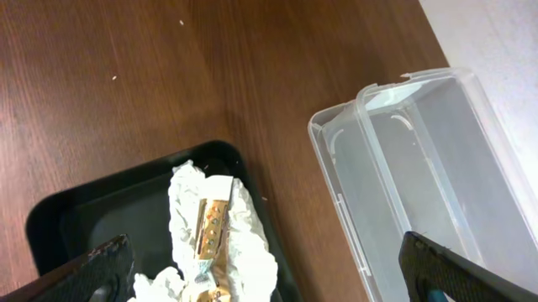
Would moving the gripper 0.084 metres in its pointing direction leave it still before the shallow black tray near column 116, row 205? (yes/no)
yes
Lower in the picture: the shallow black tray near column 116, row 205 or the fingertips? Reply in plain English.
In the picture, the fingertips appear lower than the shallow black tray near column 116, row 205.
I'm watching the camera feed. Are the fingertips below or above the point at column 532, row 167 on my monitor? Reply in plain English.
In the image, the fingertips are below the point at column 532, row 167.
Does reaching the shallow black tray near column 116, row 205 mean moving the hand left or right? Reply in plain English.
To bring the tool in line with the shallow black tray near column 116, row 205, nudge it left.
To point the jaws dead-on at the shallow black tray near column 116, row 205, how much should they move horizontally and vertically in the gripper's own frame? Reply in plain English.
In the gripper's frame, pointing the fingers straight at the shallow black tray near column 116, row 205 calls for a shift of 0.152 metres to the left and 0.095 metres down.
